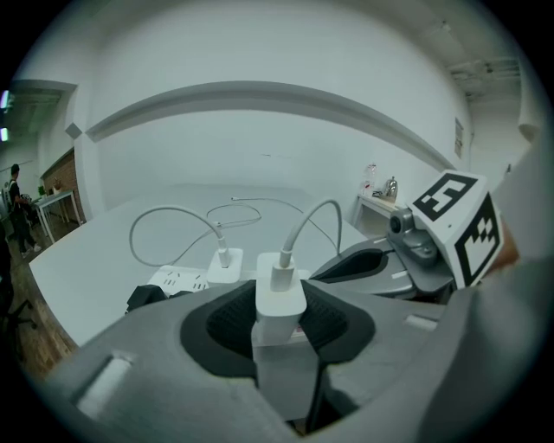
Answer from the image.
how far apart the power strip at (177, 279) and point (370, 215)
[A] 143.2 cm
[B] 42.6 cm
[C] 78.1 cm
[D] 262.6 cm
A
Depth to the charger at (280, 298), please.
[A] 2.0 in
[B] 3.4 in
B
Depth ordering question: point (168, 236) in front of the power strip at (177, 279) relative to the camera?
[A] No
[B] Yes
A
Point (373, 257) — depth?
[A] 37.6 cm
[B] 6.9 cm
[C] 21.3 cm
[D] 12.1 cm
D
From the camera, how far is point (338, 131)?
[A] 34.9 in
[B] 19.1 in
A
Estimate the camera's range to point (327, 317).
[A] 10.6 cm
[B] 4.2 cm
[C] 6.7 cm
C
